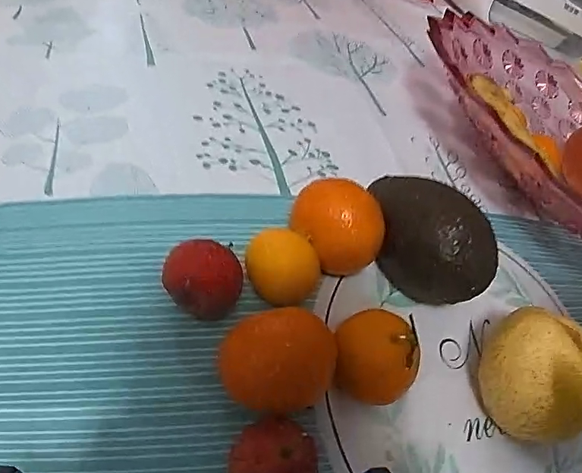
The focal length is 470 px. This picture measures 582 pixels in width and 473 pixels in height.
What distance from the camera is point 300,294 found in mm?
201

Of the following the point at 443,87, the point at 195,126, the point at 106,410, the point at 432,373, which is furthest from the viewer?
the point at 443,87

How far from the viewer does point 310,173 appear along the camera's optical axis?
27.6cm

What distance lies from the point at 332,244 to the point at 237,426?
0.290ft

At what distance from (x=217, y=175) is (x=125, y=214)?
0.187ft

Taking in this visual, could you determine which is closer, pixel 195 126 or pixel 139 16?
pixel 195 126

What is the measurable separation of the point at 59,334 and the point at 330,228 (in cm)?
12.6

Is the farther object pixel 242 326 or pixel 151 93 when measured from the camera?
pixel 151 93

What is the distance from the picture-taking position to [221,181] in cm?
25.4

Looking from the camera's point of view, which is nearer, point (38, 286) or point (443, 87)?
point (38, 286)

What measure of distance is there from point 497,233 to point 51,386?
0.918 ft

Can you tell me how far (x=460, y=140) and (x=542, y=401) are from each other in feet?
0.763

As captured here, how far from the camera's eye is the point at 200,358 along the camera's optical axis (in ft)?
0.616

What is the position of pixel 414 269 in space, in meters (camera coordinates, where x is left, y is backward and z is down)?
(-0.057, -0.211, 0.013)

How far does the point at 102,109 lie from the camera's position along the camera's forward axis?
0.890 feet

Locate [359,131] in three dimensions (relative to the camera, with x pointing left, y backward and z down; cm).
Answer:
(-4.9, -31.7, -7.3)

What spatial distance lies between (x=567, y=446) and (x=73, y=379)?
262 millimetres

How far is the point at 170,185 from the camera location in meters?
0.243

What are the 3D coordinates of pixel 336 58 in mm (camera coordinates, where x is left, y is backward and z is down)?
(-44, -380, -153)

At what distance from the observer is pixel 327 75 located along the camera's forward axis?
356mm

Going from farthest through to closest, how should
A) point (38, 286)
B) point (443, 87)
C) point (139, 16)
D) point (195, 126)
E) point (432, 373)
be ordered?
point (443, 87) → point (139, 16) → point (195, 126) → point (432, 373) → point (38, 286)

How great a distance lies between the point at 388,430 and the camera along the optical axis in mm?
191

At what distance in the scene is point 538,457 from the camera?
8.06 inches
